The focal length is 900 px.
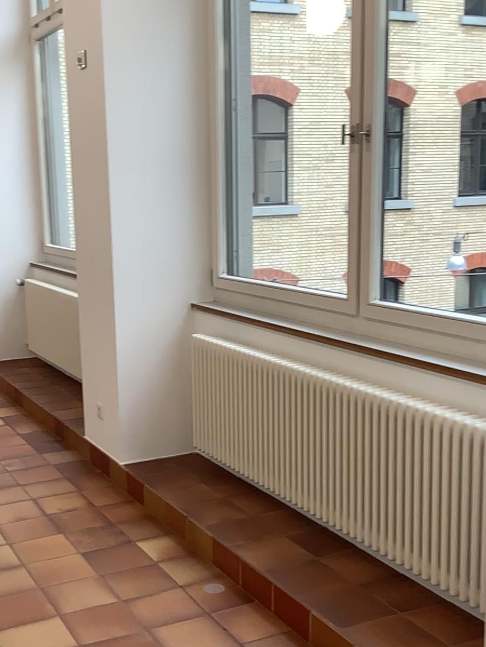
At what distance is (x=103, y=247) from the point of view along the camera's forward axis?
473 cm

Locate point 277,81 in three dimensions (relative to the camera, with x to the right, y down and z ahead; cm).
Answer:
(18, -127, 480)

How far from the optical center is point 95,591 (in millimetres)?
3442

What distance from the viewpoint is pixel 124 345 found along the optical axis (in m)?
4.68

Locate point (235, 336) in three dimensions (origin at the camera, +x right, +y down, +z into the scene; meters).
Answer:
(-0.04, 0.06, 4.28)

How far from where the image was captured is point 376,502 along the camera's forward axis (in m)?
3.34

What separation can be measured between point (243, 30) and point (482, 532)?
10.1 ft

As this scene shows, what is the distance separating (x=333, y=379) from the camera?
345 centimetres

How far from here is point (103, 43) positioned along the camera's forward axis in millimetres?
4486

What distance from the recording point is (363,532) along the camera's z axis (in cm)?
345

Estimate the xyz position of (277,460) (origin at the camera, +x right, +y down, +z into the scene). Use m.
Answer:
(0.15, 0.60, 3.99)

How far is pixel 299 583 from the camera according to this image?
3.26 meters

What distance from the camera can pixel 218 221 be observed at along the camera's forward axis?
4.71 m

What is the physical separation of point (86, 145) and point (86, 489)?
1804 mm
